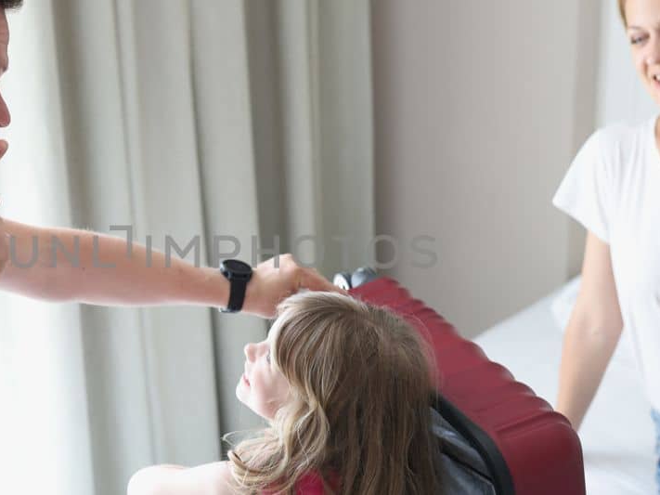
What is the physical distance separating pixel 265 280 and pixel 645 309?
0.70 m

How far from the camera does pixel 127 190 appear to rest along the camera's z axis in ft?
7.93

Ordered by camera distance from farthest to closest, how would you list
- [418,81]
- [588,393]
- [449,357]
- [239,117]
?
[418,81]
[239,117]
[588,393]
[449,357]

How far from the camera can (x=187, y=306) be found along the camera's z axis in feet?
8.58

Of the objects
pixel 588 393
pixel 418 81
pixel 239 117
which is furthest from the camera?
pixel 418 81

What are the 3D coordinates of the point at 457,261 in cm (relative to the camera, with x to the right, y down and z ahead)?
(33, 4, 326)

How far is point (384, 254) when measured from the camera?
11.0 feet

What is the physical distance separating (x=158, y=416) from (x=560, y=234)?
1.10 metres

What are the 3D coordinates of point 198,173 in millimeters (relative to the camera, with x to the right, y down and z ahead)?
(-274, -155, 2576)

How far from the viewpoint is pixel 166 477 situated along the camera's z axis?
1.56 m

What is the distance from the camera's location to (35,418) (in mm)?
2419

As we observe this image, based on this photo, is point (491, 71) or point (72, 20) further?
point (491, 71)

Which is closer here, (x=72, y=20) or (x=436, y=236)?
(x=72, y=20)

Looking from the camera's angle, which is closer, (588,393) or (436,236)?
(588,393)

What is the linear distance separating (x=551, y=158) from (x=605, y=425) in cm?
83

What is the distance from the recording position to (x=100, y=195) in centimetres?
241

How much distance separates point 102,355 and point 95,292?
0.86 metres

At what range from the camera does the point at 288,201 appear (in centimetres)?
292

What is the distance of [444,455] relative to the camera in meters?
1.42

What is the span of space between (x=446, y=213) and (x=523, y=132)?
1.02 feet

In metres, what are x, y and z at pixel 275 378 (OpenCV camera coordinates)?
(-0.07, 0.16, 1.52)

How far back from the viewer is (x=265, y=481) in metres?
1.43

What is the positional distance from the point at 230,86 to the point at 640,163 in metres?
0.89
